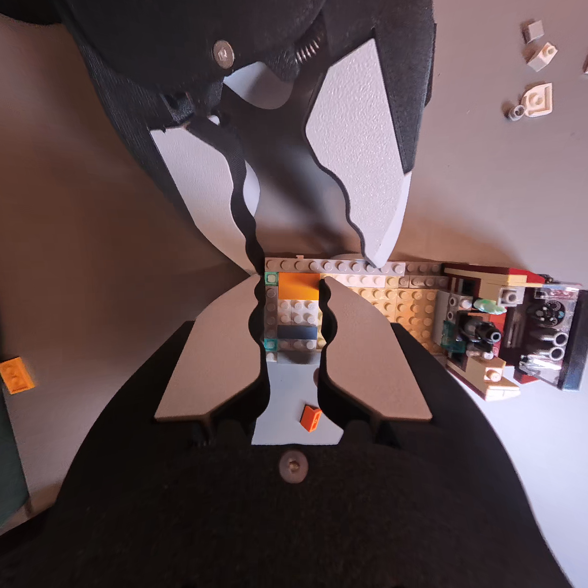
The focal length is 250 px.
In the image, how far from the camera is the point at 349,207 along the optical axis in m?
0.101

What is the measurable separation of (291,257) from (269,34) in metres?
0.109

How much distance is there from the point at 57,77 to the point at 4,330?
16.8 cm

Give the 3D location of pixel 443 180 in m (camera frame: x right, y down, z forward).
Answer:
(0.095, -0.072, 0.157)

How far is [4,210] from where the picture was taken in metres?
0.159

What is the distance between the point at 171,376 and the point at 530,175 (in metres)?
0.228

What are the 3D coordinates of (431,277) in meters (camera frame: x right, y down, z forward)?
(0.084, -0.010, 0.151)

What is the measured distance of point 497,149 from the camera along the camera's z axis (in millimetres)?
154

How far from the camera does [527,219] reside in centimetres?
16.2

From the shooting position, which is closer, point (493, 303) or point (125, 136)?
point (125, 136)

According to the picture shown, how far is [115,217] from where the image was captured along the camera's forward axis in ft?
0.526

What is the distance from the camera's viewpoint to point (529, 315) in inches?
5.11

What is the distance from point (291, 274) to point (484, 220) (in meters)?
0.133

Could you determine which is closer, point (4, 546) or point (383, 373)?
point (383, 373)

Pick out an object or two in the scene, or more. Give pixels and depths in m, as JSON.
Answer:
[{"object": "smooth orange tile", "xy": [298, 285], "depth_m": 0.143}, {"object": "grey table", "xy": [477, 191], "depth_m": 0.159}]

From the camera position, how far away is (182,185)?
10.6 centimetres

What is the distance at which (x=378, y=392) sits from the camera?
6.8 cm
